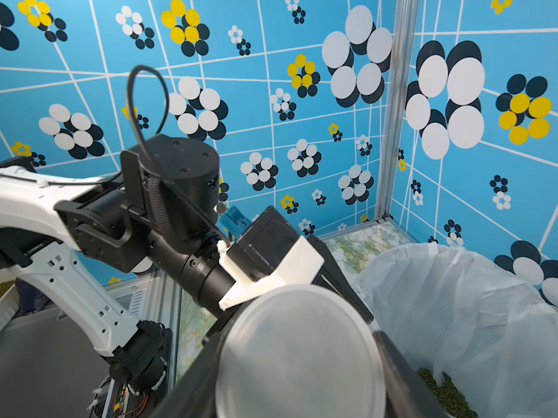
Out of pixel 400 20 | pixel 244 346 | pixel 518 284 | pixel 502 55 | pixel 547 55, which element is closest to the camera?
pixel 244 346

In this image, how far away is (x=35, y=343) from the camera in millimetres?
633

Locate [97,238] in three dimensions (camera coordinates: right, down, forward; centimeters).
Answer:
(-16.0, 2.4, 23.1)

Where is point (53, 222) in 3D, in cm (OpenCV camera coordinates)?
(-21.9, 1.2, 25.7)

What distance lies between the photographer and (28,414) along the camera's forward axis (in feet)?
1.69

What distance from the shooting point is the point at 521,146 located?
0.47 meters

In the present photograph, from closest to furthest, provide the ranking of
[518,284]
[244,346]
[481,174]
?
[244,346], [518,284], [481,174]

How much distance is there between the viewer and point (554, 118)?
410 mm

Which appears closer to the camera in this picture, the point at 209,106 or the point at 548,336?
the point at 548,336

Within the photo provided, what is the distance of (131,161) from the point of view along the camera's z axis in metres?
0.20

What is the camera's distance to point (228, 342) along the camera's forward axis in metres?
0.09

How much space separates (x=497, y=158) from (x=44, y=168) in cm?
98.7

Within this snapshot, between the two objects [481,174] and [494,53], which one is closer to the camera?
[494,53]

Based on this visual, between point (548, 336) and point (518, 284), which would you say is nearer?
point (548, 336)

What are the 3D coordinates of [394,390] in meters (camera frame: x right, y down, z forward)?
(0.033, 0.048, 0.071)

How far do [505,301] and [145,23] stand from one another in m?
0.76

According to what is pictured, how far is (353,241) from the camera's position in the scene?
2.696ft

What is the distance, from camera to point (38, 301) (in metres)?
0.70

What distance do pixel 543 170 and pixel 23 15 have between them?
3.192 feet

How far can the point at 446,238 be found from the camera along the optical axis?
0.69 meters

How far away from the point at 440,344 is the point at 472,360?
0.05 meters

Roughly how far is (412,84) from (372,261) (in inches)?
21.40

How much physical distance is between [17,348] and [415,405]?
89.7 cm
